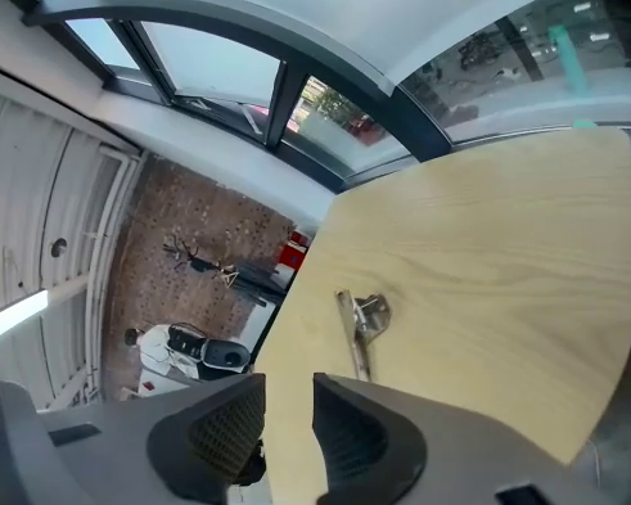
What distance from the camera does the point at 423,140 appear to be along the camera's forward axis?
2.204ft

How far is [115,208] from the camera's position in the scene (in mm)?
1663

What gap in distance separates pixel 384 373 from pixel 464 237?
17.5 cm

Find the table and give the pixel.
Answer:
[492, 270]

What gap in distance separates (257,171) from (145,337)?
1862 mm

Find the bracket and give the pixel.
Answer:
(359, 325)

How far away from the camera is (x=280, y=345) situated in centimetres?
48.3

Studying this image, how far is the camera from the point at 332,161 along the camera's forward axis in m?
1.551

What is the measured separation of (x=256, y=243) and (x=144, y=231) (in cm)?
161.6

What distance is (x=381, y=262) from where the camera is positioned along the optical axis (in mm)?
298

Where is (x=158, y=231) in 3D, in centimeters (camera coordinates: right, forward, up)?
(-211.9, 217.0, 34.2)

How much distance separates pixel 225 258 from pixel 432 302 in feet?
8.893

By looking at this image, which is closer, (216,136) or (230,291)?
(216,136)

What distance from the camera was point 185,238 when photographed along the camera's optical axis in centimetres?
231.2

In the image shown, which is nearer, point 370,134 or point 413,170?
point 413,170

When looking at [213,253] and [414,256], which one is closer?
[414,256]

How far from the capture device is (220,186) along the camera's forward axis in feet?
7.889

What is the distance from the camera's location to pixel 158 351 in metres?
1.298

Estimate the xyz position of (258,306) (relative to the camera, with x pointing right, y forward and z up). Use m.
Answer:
(-0.827, 2.696, -0.791)
